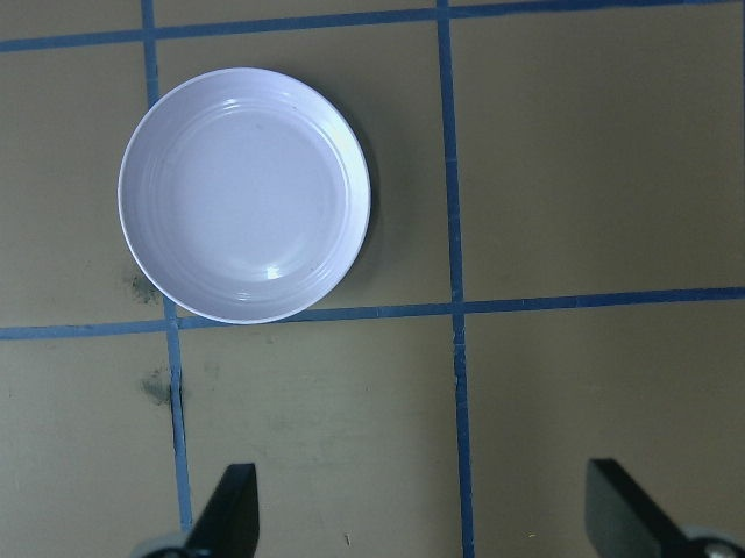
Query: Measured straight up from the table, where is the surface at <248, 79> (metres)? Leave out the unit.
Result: 0.021
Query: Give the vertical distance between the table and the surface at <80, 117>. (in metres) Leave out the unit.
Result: 0.000
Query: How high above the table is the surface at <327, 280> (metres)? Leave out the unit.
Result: 0.018
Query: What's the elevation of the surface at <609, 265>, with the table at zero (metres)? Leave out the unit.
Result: 0.000
